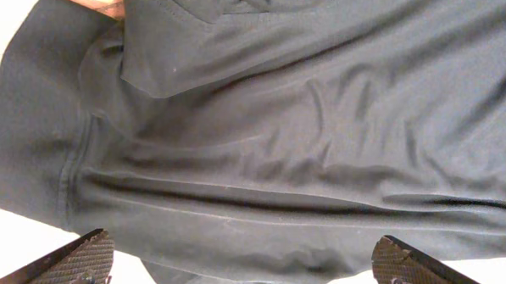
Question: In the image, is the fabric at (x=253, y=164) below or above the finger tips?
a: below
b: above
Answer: b: above

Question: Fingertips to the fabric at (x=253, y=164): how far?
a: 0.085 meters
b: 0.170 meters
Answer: b: 0.170 meters

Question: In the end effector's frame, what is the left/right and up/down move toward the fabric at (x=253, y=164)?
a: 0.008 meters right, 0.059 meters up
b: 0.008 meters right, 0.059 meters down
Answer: b: 0.008 meters right, 0.059 meters down

